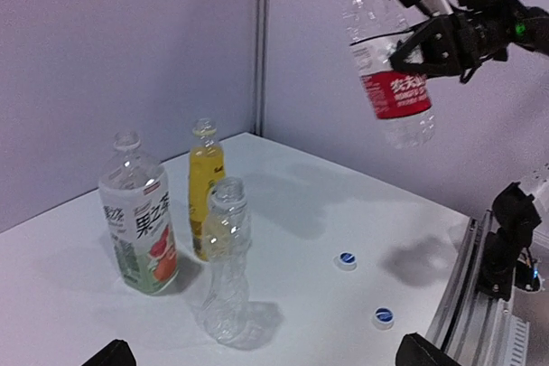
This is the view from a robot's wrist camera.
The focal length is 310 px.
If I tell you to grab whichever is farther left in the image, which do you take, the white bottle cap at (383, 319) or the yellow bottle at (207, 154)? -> the yellow bottle
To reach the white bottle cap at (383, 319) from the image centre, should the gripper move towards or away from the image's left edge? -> away from
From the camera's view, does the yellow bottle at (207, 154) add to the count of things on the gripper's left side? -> yes
